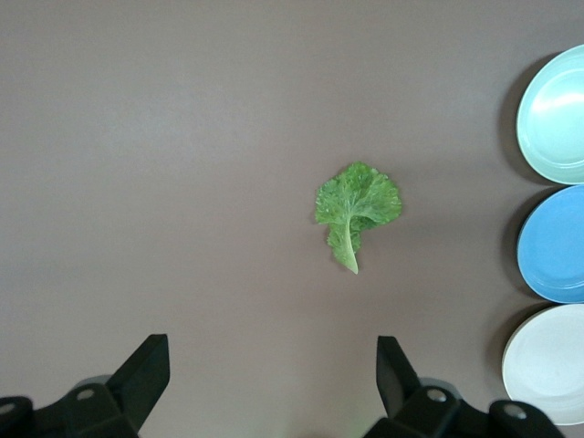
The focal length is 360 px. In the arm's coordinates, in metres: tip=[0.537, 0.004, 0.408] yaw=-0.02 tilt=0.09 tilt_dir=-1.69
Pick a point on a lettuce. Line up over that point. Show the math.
Lettuce: at (359, 200)
Spot straight below the gripper: (290, 215)
Offset right in the picture: about 0.107 m
Offset up in the picture: about 0.026 m
Picture right, in the arm's axes = (cos(yaw), sin(yaw)) = (cos(-0.02), sin(-0.02)) = (1.000, -0.020)
Picture up, in the arm's axes = (-sin(yaw), cos(yaw)) = (0.020, 1.000)
Move = offset right * picture right + offset up * picture up = 0.107 * (1.000, -0.020) + 0.026 * (0.020, 1.000) = (0.108, 0.024) m
Target = tip + move = (0.537, 0.004) + (0.108, 0.024) = (0.645, 0.028) m
Length of the move = sqrt(0.108^2 + 0.024^2) = 0.111 m
Already lined up (within 0.02 m)? 0.111 >= 0.02, so no
